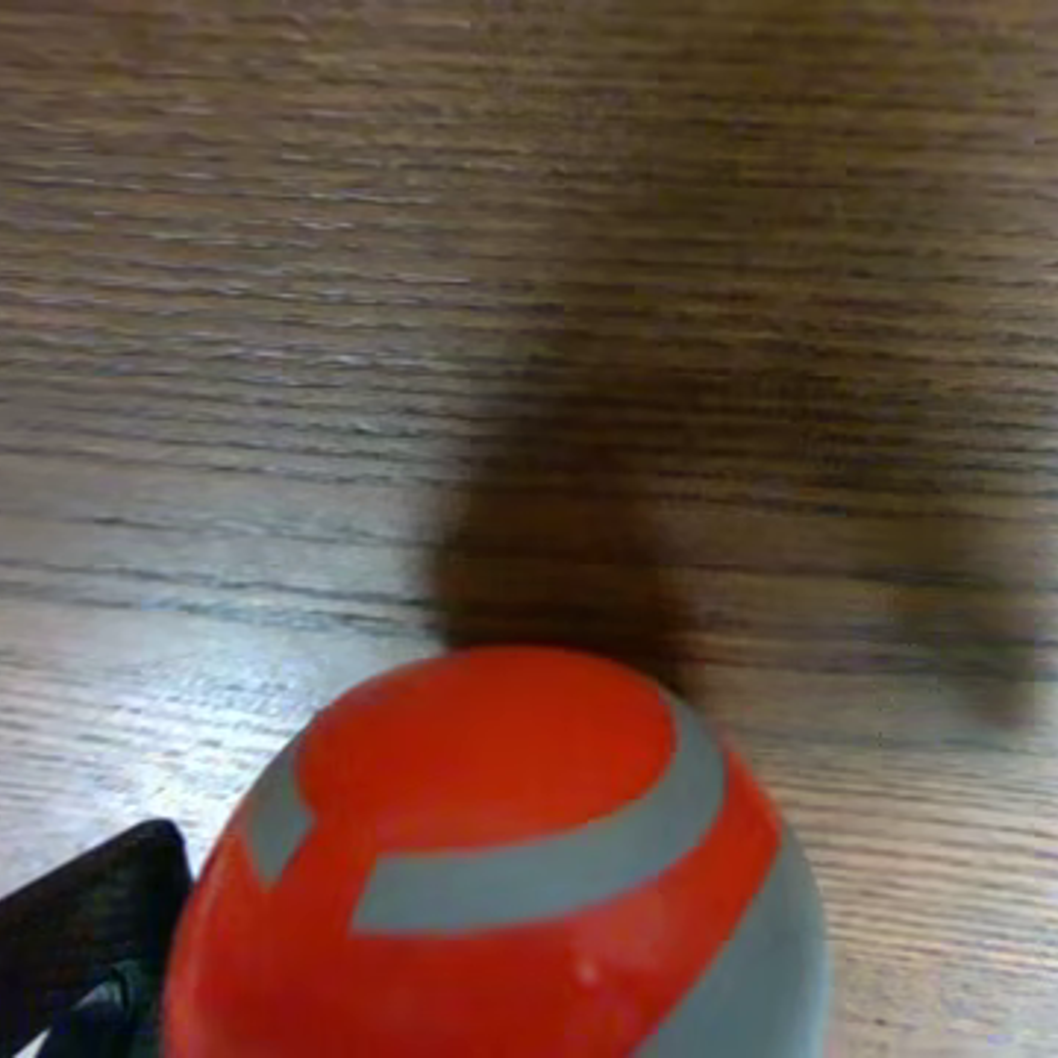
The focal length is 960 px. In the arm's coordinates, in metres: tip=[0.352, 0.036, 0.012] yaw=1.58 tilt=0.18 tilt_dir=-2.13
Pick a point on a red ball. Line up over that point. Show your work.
Red ball: pixel (512, 883)
Where the gripper would land: (684, 735)
Error right in the image ~ -0.008 m
Error up in the image ~ 0.014 m, ignoring height (the point only appears below the landing spot because of the viewpoint)
Image right, in the arm's axes = (cos(yaw), sin(yaw)) = (cos(1.58), sin(1.58)) = (-0.009, 1.000)
Image up, in the arm's axes = (-sin(yaw), cos(yaw)) = (-1.000, -0.009)
Move = error right * image right + error up * image up = -0.008 * (-0.009, 1.000) + 0.014 * (-1.000, -0.009) = (-0.014, -0.008) m
New position = tip + move = (0.352, 0.036) + (-0.014, -0.008) = (0.338, 0.028) m
Length of the move = sqrt((-0.014)**2 + (-0.008)**2) = 0.016 m
Lined up before moving (within 0.02 m)? 0.016 < 0.02, so yes
